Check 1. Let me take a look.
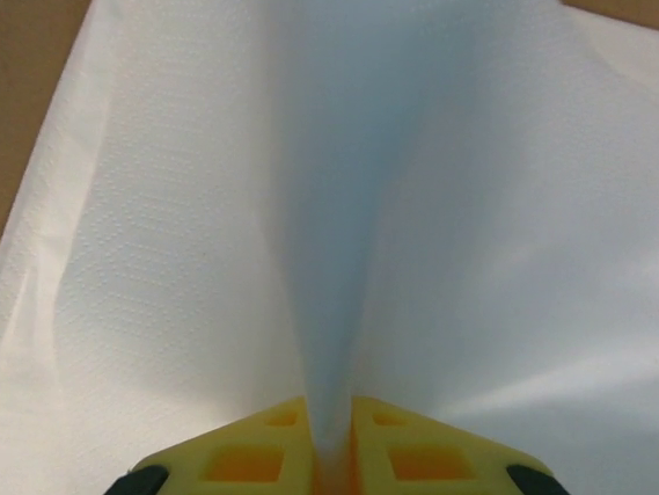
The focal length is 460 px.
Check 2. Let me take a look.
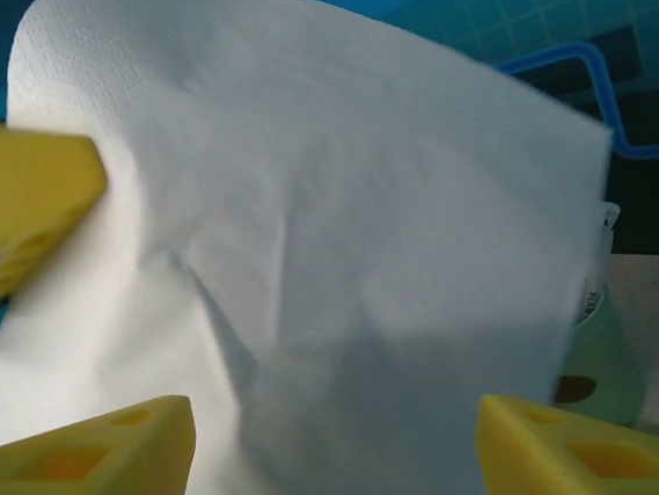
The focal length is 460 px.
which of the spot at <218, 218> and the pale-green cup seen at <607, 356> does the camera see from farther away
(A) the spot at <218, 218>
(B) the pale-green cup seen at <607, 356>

(B)

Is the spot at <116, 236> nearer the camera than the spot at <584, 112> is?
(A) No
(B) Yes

(B)

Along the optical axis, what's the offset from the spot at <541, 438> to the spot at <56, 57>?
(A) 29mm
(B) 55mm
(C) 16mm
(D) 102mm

(B)

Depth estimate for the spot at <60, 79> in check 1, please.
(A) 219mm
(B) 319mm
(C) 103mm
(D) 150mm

(C)

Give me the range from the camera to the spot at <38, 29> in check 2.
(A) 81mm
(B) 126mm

(B)

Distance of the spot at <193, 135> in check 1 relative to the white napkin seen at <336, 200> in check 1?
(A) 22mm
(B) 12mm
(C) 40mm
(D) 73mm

(C)

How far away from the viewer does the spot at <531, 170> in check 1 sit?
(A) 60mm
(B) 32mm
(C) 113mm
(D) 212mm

(C)

